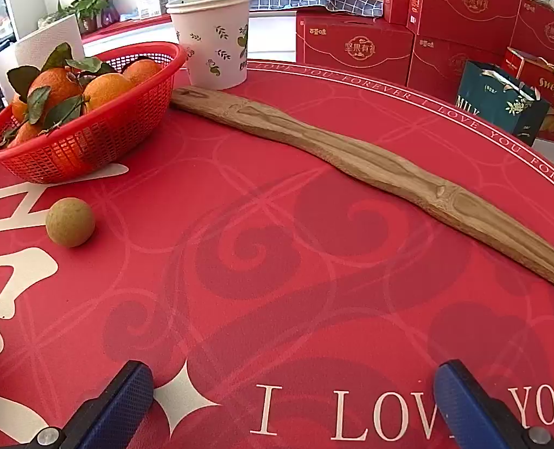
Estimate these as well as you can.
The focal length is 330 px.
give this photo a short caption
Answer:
a gripper's view of a festive red table
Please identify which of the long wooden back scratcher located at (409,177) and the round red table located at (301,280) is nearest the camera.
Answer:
The round red table.
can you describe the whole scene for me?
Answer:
a red tabletop with white lettering and faint swirls holds a red plastic basket of leafy oranges, a leaf-patterned cup, a long piece of carved wood and a little round tan object. red boxes are stacked in the background. two dark gripper fingers poke in at the bottom of the view.
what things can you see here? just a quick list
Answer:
basket of oranges, cup, wooden stick, small tan ball, red boxes, green bag or box
